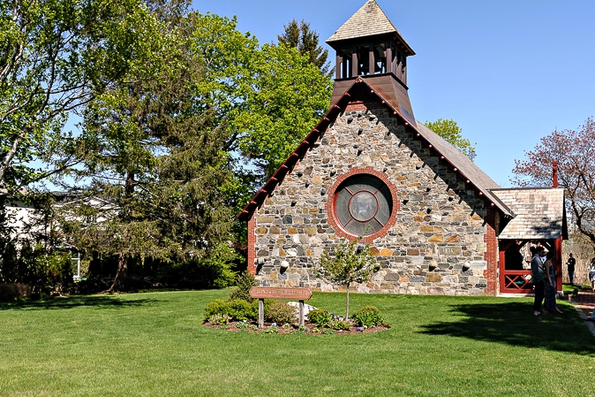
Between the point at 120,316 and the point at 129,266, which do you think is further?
the point at 129,266

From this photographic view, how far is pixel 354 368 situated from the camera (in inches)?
361

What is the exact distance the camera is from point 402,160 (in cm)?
2329

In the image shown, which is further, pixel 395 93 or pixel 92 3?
pixel 395 93

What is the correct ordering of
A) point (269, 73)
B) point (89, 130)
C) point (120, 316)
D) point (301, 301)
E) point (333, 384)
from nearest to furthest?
point (333, 384) → point (301, 301) → point (120, 316) → point (89, 130) → point (269, 73)

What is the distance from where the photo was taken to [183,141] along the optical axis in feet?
98.8

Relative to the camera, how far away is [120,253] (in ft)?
90.9

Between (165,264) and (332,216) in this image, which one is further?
(165,264)

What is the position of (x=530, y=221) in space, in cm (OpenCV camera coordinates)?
(988, 97, 2444)

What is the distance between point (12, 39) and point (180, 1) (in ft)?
59.5

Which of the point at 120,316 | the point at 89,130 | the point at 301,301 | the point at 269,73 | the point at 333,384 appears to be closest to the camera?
the point at 333,384

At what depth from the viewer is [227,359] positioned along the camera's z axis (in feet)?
33.1

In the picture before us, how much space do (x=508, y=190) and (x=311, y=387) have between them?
868 inches

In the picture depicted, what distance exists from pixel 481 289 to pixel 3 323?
1594 centimetres

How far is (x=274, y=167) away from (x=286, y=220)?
452 inches

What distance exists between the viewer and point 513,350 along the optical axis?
10467 mm

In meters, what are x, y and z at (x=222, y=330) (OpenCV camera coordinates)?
(-1.78, 3.10, 13.76)

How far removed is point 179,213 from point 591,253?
90.7ft

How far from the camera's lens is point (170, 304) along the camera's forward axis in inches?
817

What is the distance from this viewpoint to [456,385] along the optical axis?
307 inches

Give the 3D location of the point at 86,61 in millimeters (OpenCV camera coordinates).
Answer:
(-7111, -4597, 20234)

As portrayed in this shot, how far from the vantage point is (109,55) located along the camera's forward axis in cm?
2017

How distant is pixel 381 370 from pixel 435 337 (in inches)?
140
